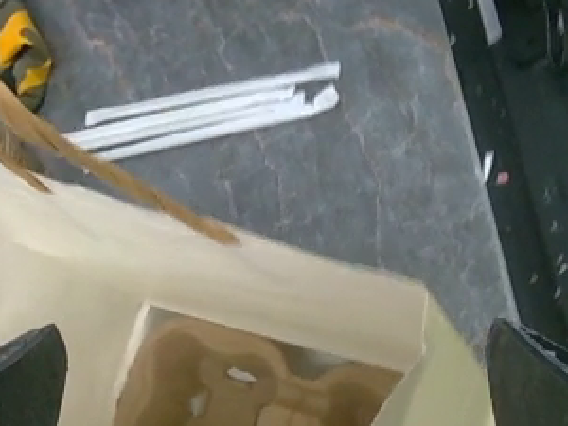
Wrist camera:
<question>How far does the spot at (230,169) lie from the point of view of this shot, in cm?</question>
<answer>56.2 centimetres.</answer>
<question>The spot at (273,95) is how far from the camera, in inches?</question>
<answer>22.0 inches.</answer>
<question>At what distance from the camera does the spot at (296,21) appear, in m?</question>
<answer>0.574 metres.</answer>
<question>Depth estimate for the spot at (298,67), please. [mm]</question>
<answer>560 millimetres.</answer>
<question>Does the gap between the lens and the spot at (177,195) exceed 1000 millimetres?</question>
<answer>No.</answer>
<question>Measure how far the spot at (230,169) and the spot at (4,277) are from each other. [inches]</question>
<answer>10.0 inches.</answer>
